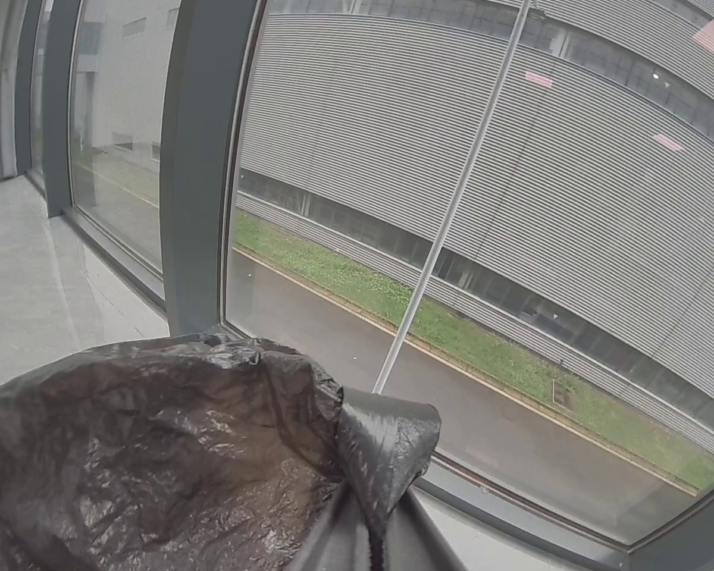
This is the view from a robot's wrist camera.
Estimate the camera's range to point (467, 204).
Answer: 20.0 in
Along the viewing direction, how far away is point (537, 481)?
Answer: 22.8 in
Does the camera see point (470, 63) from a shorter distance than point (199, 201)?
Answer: yep
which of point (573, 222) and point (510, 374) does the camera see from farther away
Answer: point (510, 374)
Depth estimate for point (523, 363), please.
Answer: 21.0 in
